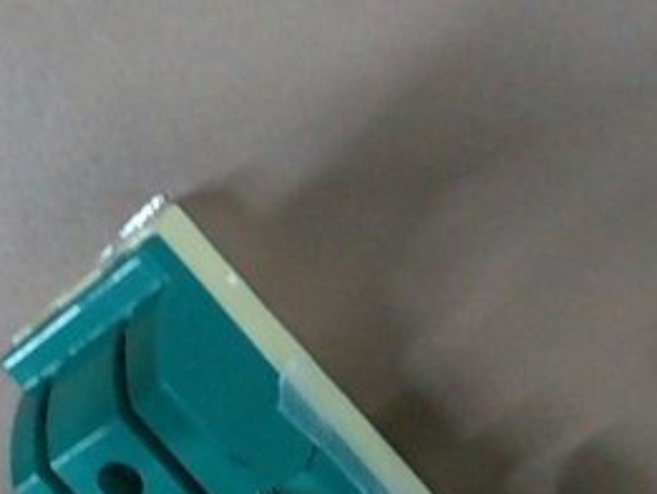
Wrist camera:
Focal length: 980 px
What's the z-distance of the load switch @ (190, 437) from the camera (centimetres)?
About 16.8 cm from the camera.

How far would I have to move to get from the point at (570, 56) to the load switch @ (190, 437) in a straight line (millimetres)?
They're about 96 mm apart.

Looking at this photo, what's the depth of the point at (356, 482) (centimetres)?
Estimated at 19.1 cm.

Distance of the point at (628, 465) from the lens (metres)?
Depth: 0.208 m.

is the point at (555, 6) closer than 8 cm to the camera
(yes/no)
no

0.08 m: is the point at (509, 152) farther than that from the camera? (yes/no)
yes

